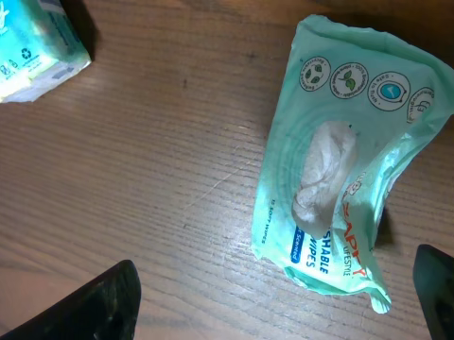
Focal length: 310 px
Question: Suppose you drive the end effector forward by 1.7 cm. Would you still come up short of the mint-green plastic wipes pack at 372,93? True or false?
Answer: True.

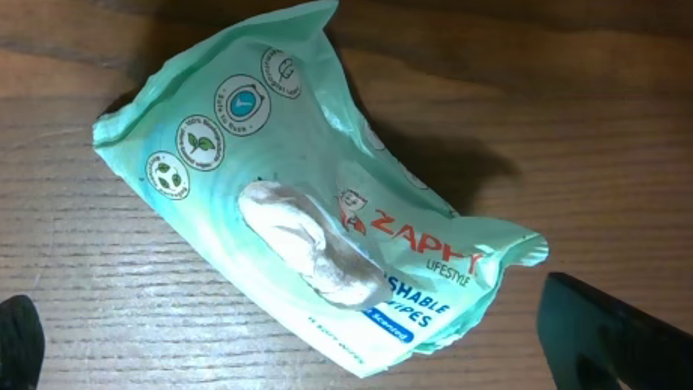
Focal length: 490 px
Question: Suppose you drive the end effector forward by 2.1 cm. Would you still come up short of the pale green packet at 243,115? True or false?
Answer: True.

